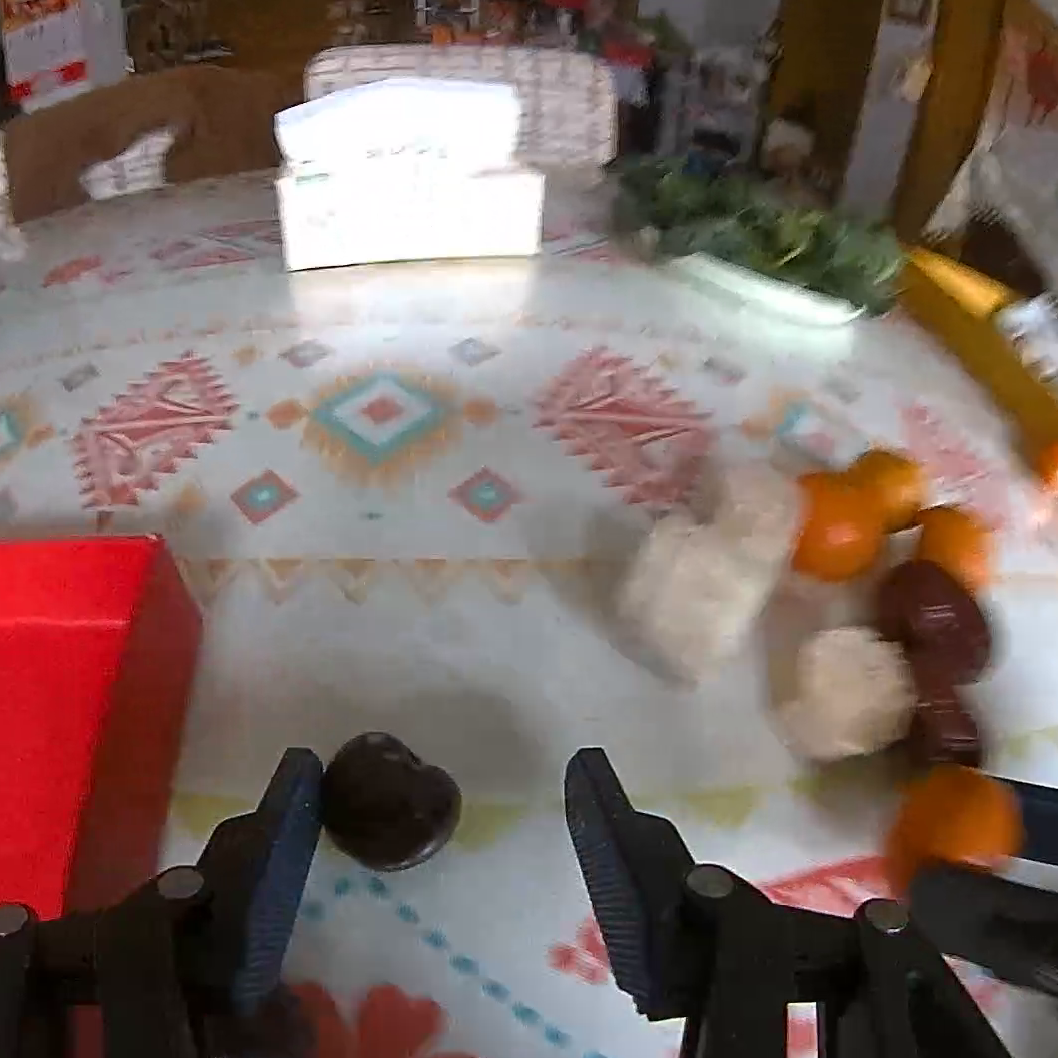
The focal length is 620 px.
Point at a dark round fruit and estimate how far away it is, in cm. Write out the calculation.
Position in the image: (394, 806)
Endpoints: (328, 767), (444, 844)
Span in pixels = √((444 − 328)² + (844 − 767)²) = 139 px
Physical span ≈ 2.7 cm
Depth = focal length × physical span ÷ span in pixels = 620 × 2.7 ÷ 139 = 12.0 cm
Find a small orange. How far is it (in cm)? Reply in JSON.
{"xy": [839, 540], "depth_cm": 15.4}
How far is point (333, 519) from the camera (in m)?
0.182
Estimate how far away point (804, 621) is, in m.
0.163
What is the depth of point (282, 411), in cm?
21.5
